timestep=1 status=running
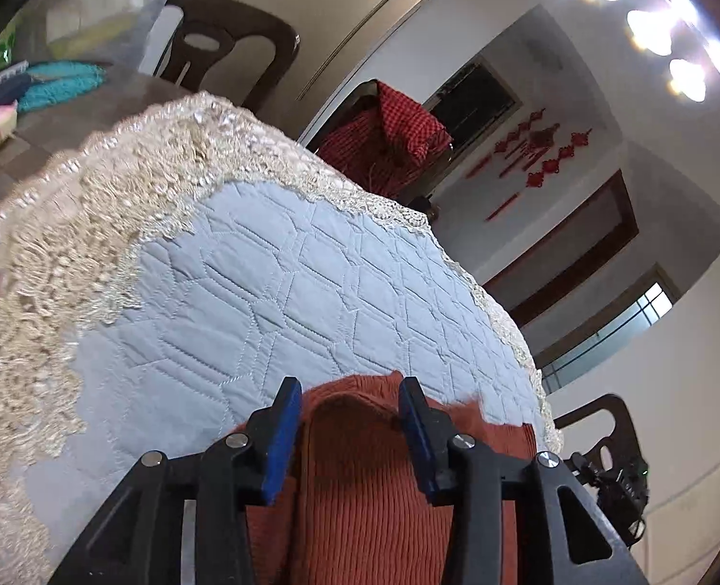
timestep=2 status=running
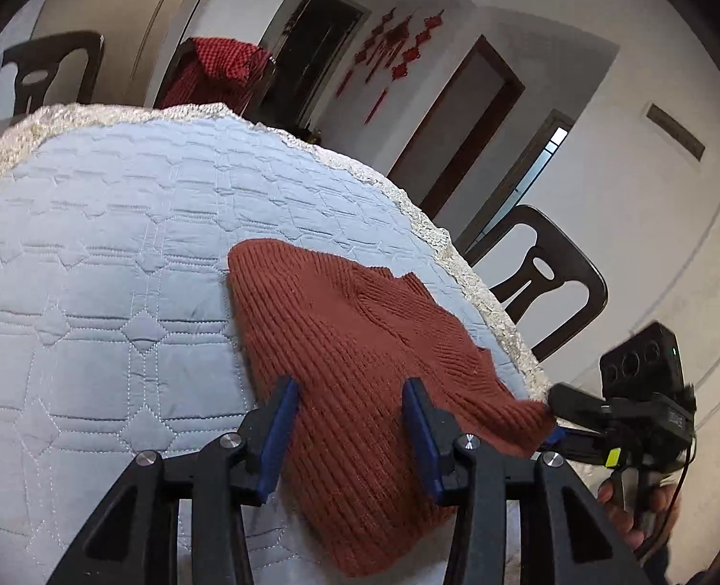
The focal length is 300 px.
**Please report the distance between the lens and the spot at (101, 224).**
About 156 mm.

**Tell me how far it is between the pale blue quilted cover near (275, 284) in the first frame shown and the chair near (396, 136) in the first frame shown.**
About 755 mm.

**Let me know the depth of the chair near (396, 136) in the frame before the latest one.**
About 780 mm.

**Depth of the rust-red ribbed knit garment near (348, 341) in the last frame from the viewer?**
About 138 mm.

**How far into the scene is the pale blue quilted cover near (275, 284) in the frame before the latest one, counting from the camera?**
About 203 mm.

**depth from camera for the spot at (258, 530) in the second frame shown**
About 91 mm.

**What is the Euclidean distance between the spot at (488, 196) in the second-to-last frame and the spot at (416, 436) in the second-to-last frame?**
About 2993 mm.

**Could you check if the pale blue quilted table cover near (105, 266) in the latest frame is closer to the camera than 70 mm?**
No.

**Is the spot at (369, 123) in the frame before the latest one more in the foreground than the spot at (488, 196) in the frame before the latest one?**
Yes.

